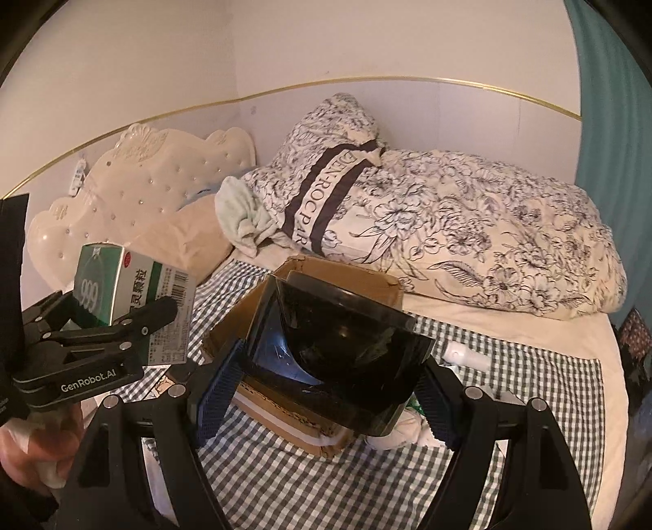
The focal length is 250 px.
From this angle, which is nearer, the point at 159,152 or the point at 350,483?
the point at 350,483

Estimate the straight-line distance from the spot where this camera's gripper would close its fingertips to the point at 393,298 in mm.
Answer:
310

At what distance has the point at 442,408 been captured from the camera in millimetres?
68

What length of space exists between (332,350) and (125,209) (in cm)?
139.2

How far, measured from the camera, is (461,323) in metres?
0.493

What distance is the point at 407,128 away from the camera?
1.030 metres

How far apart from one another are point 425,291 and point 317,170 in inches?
16.25

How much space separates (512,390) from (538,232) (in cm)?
42.6

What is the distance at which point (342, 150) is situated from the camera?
0.659 metres

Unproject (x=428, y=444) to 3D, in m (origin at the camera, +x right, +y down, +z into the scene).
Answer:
(0.159, 0.264, 0.300)

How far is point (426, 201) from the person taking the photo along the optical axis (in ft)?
1.847

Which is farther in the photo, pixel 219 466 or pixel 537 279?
pixel 537 279

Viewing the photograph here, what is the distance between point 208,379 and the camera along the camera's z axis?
0.247ft

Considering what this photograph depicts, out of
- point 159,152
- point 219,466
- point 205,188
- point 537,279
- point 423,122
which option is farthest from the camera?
point 205,188

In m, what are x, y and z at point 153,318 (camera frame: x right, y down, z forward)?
(-0.107, 0.027, 0.127)

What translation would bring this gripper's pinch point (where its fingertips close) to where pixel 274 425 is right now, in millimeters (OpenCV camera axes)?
(-68, 159, 150)

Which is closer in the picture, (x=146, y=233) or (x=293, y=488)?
(x=293, y=488)

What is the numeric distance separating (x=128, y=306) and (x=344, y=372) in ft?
0.428

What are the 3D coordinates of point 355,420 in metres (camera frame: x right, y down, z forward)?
(0.012, 0.060, 0.091)

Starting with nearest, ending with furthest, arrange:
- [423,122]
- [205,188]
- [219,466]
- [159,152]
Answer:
[219,466]
[423,122]
[159,152]
[205,188]

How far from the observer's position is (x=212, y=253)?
2.366 ft

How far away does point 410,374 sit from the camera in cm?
8.5

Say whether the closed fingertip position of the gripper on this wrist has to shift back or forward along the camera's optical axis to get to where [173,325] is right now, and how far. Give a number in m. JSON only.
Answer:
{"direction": "forward", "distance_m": 0.027}

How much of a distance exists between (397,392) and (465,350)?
398 mm

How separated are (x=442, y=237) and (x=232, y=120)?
164.2 centimetres

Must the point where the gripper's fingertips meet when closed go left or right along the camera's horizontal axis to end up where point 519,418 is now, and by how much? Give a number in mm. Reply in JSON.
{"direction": "right", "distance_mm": 62}

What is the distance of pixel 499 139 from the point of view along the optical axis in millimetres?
806
